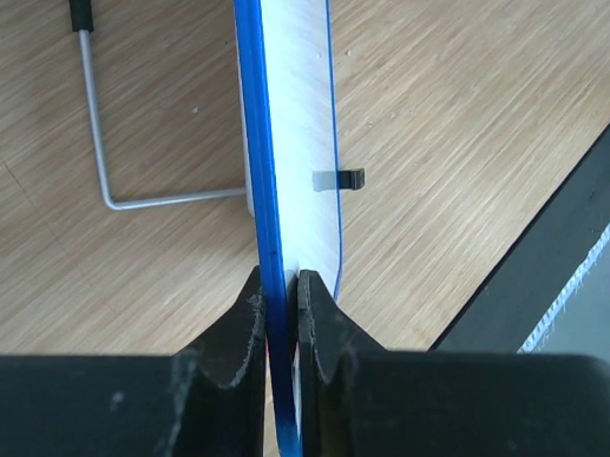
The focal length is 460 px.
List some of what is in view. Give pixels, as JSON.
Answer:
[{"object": "wire stand", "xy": [94, 125]}]

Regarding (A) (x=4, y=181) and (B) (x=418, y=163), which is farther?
(B) (x=418, y=163)

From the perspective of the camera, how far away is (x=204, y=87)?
0.923 ft

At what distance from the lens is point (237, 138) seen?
298 mm

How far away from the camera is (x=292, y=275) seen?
13.1cm

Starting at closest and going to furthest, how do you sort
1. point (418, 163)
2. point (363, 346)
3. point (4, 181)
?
point (363, 346)
point (4, 181)
point (418, 163)

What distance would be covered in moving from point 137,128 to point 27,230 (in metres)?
0.080

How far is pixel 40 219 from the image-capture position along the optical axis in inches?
9.58

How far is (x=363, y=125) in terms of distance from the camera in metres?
0.354

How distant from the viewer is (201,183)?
28.9cm

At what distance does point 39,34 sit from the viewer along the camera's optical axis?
0.754ft

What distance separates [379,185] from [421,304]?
0.124 meters

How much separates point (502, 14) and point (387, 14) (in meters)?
0.142

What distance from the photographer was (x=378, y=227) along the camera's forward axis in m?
0.378

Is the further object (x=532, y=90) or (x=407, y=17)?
(x=532, y=90)

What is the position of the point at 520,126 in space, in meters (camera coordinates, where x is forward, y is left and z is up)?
(0.463, -0.216, 0.102)

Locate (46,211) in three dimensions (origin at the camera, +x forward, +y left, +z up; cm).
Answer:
(24.5, 13.9, 0.9)
